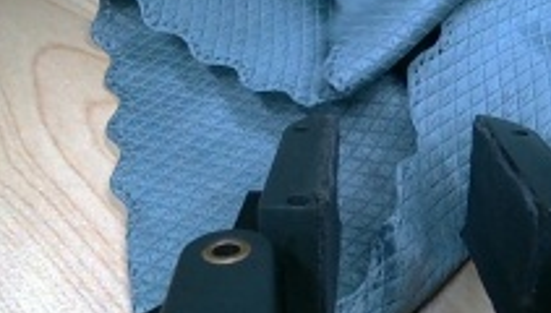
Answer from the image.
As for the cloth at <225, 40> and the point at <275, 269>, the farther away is the cloth at <225, 40>.
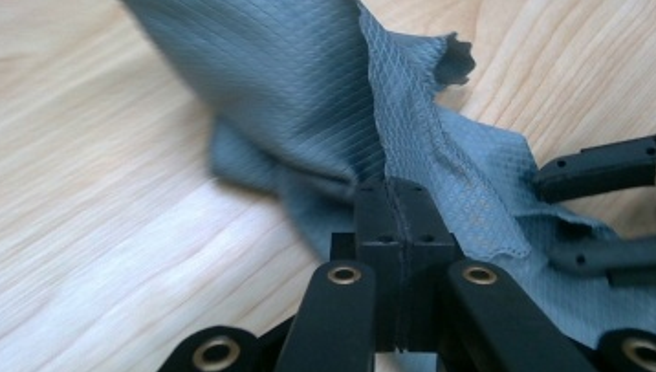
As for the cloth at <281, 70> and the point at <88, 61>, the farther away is the point at <88, 61>.
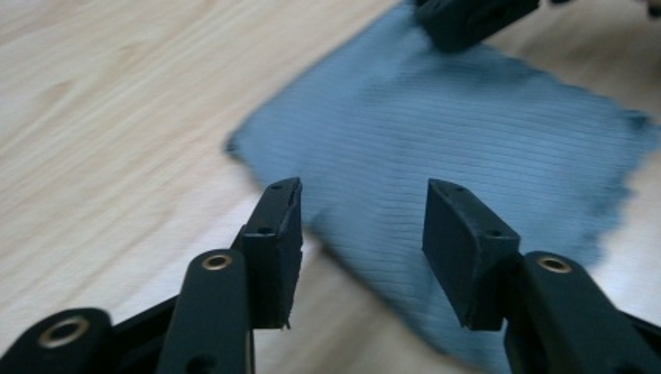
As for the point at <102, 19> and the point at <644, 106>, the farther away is the point at <102, 19>.
